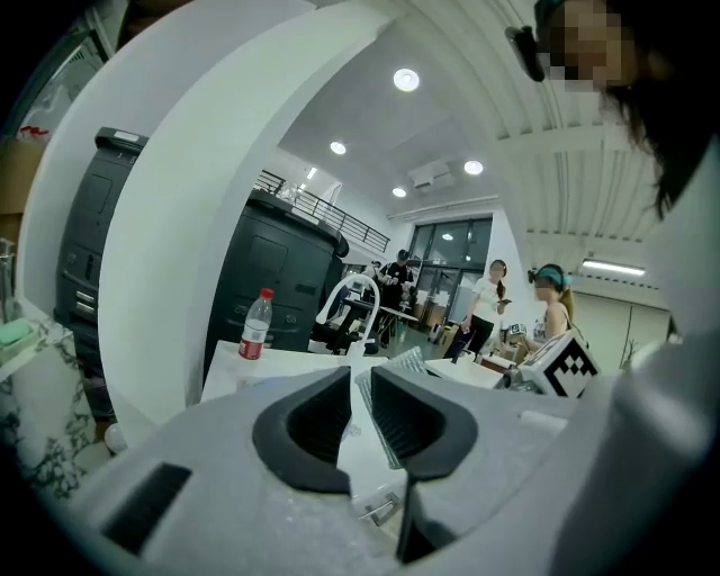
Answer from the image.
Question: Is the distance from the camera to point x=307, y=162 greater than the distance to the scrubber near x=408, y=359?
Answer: yes

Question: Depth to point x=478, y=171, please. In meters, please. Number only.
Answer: 3.585

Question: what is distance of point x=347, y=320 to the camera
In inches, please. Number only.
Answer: 42.0

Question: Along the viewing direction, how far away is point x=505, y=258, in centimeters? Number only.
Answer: 363.8

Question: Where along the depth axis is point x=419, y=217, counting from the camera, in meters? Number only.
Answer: 6.753

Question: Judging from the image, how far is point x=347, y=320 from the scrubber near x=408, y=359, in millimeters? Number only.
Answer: 907

